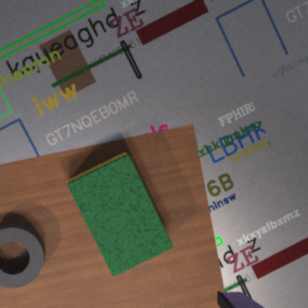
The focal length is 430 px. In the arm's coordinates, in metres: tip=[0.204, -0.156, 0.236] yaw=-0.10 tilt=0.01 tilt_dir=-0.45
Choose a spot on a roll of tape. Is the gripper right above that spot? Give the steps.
Roll of tape: at (5, 271)
Going straight down, the gripper lands at: (87, 184)
Gap right in the image ≈ -0.079 m
Gap up in the image ≈ -0.083 m
Image right, in the arm's axes = (cos(yaw), sin(yaw)) = (cos(-0.10), sin(-0.10)) = (0.995, -0.100)
Image up, in the arm's axes = (-sin(yaw), cos(yaw)) = (0.100, 0.995)
Move = gap right × image right + gap up × image up = -0.079 × (0.995, -0.100) + (-0.083) × (0.100, 0.995) = (-0.087, -0.075) m
New position = tip + move = (0.204, -0.156) + (-0.087, -0.075) = (0.117, -0.231) m
Distance to move = √((-0.087)² + (-0.075)²) = 0.115 m
Lined up (within 0.02 m)? 0.115 ≥ 0.02, so no
